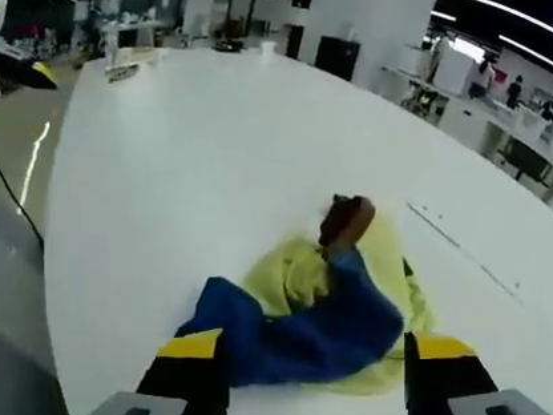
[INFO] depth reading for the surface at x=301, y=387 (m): 0.22
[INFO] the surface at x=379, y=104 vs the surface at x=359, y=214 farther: surface at x=379, y=104
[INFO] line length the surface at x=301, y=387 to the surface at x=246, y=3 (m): 7.09
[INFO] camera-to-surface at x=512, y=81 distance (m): 4.29
